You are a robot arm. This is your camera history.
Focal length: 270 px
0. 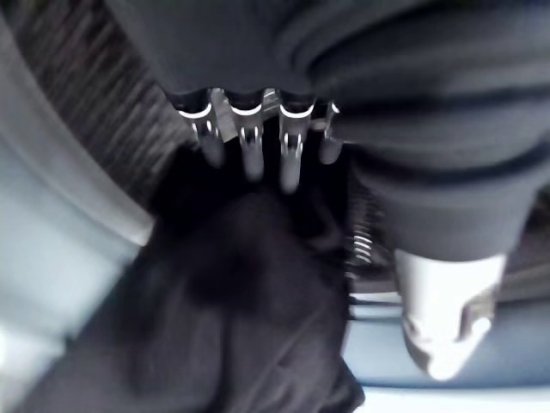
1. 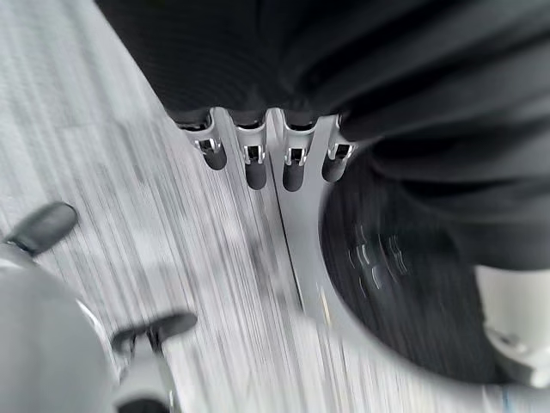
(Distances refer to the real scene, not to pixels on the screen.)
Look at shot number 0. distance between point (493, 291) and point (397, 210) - 54mm
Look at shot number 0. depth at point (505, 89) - 51mm
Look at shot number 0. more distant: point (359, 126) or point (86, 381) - Point (86, 381)
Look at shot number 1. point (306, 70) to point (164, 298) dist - 663mm
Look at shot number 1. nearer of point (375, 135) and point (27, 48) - Point (375, 135)
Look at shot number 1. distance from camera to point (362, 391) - 938mm
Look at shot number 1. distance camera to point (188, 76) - 68mm
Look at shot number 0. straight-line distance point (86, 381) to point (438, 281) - 133mm
